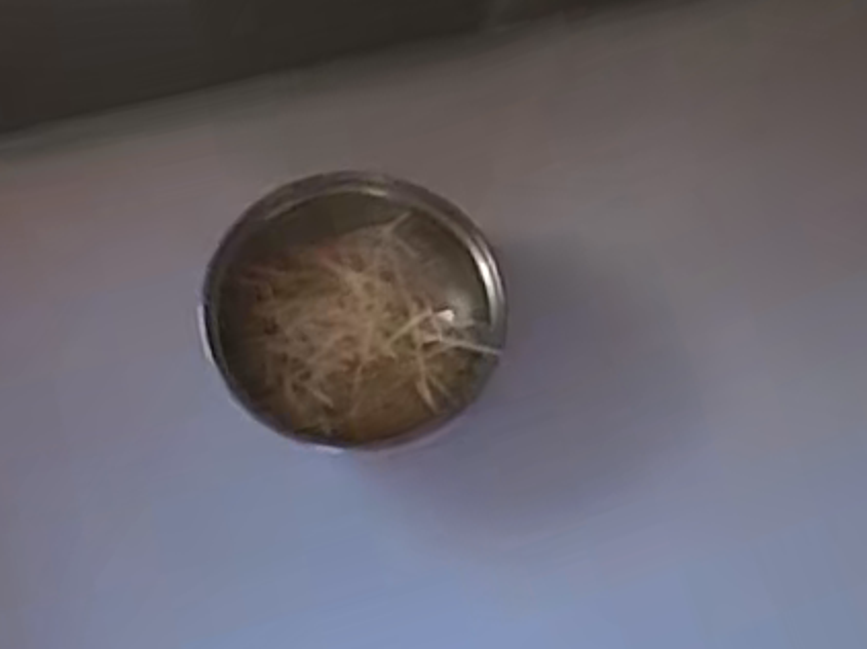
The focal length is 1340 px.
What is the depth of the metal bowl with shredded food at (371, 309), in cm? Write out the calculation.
Edge pixels: (198, 313), (507, 313)
Real size ≈ 15.7 cm
Size in the image = 507 - 198 = 309 px
Distance = focal length * real size / size in the image = 1340 * 15.7 / 309 = 68.1 cm
